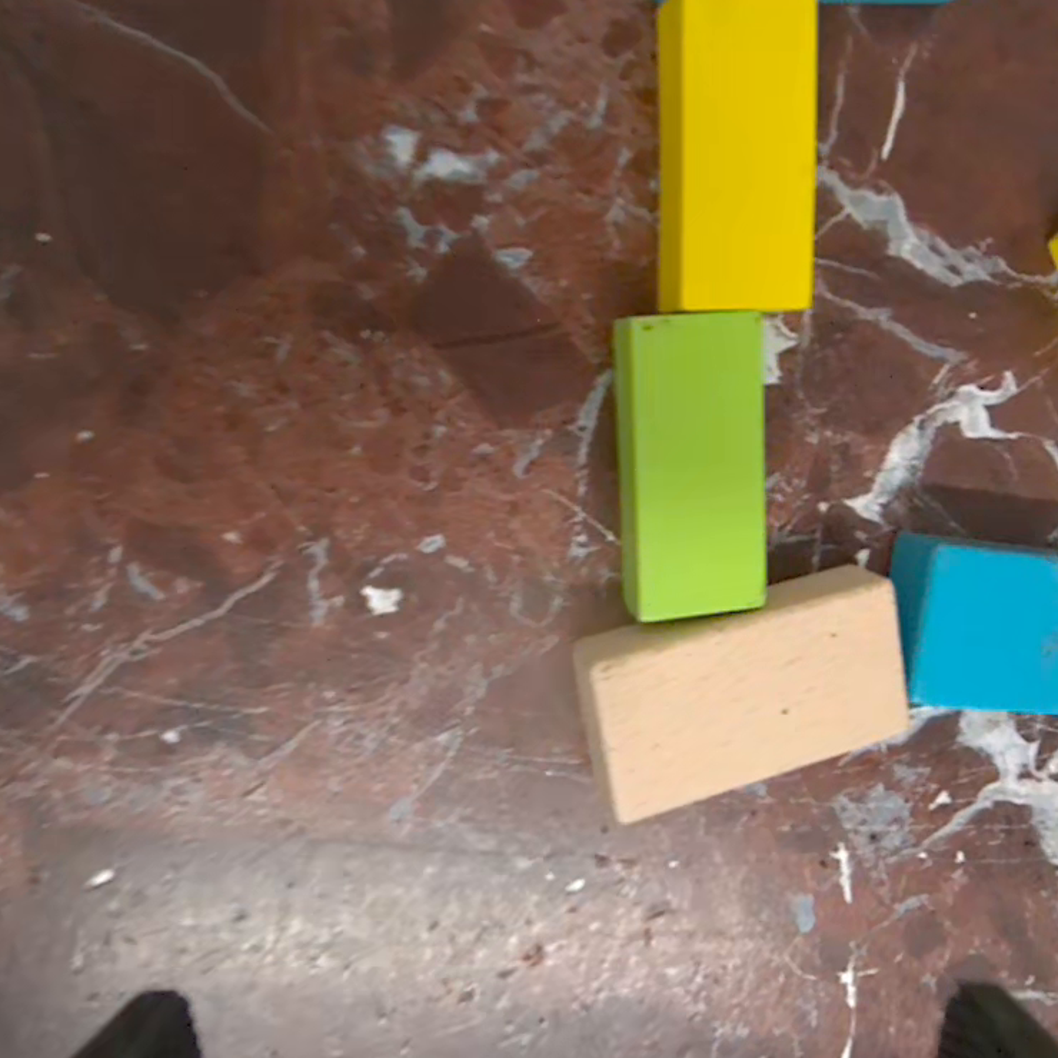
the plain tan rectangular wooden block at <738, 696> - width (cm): 3.0
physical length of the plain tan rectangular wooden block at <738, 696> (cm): 6.2
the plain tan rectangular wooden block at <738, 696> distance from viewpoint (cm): 17.6
